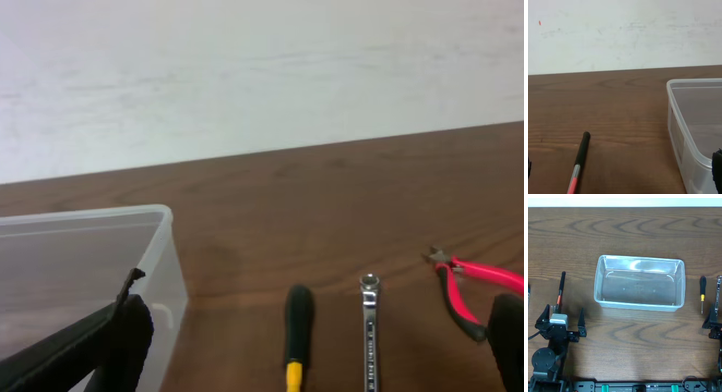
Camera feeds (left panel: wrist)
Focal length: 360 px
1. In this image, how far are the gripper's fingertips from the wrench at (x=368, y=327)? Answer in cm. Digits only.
21.7
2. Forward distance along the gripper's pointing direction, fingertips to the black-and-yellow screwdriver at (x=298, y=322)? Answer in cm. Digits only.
14.9
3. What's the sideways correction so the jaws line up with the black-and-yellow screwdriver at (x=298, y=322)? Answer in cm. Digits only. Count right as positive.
-1.6
